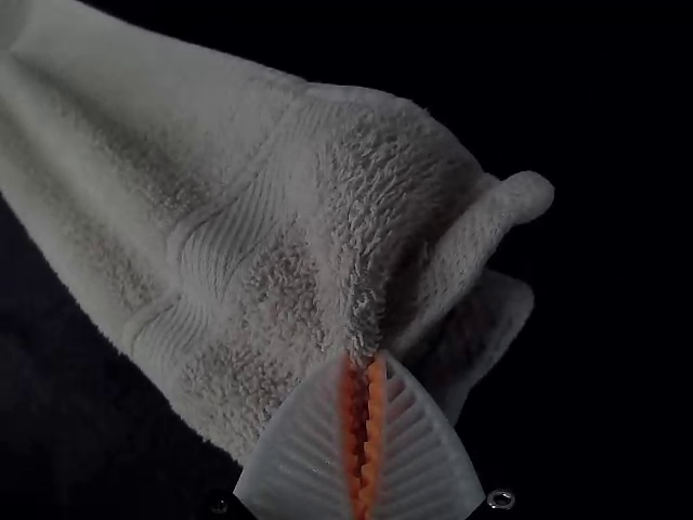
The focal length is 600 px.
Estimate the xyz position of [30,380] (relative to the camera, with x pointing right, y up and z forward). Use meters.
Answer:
(-0.207, -0.070, 0.324)

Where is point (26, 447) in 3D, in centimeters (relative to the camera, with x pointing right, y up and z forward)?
(-21.4, -11.5, 31.7)

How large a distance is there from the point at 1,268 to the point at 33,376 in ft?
0.335

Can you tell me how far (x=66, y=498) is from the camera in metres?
0.286

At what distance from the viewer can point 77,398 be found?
0.956 feet

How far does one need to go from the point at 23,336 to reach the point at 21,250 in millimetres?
63

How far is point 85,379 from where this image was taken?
0.949ft

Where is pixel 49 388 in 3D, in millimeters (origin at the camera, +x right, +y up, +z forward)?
(-183, -70, 309)

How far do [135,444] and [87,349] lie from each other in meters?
0.066

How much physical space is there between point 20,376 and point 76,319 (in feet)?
0.279

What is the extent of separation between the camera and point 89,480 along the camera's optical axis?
276mm

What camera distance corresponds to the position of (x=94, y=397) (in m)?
0.282

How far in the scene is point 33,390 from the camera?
1.050 feet

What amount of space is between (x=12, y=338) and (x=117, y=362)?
0.136m

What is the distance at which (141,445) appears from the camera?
257mm

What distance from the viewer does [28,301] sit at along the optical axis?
0.339 metres

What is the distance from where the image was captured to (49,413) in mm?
306
